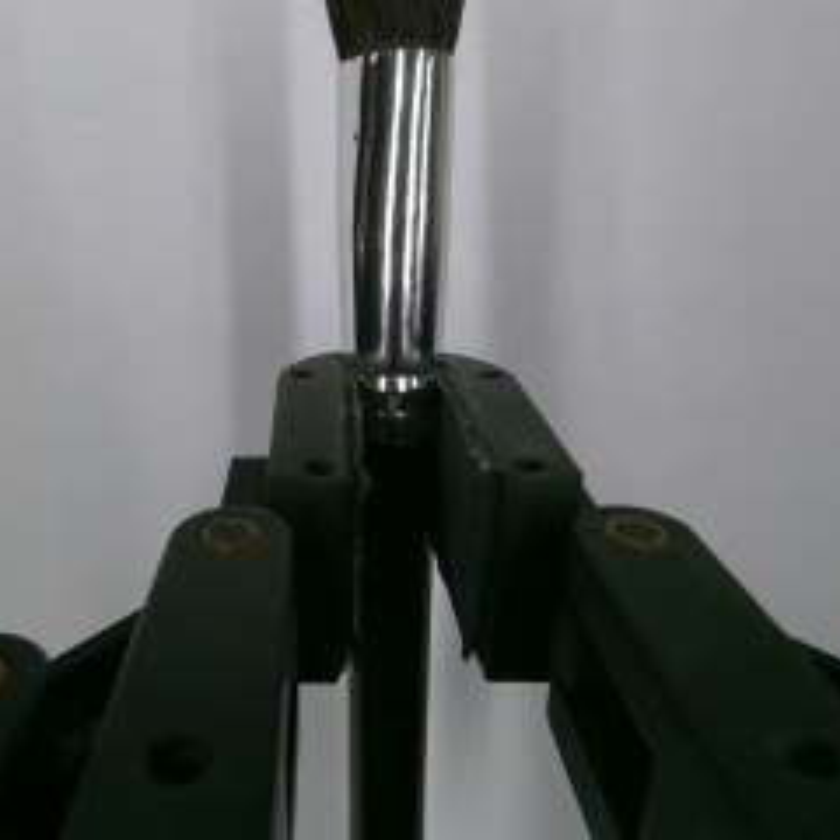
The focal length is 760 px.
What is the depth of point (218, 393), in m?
0.158
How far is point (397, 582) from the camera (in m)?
0.099
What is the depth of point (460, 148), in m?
0.158
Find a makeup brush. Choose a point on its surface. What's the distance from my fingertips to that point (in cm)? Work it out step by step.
Where the fingertips would meet: at (407, 433), depth ≈ 11.2 cm
Makeup brush: at (386, 222), depth ≈ 9.0 cm
Ahead = object depth - fingertip depth = 9.0 - 11.2 = -2.2 cm
Right of the fingertips ≈ -0.4 cm
Down from the fingertips ≈ -2.5 cm
Distance = sqrt(ahead^2 + right^2 + down^2) = sqrt((-2.2)^2 + (-0.4)^2 + (-2.5)^2) = 3.4 cm
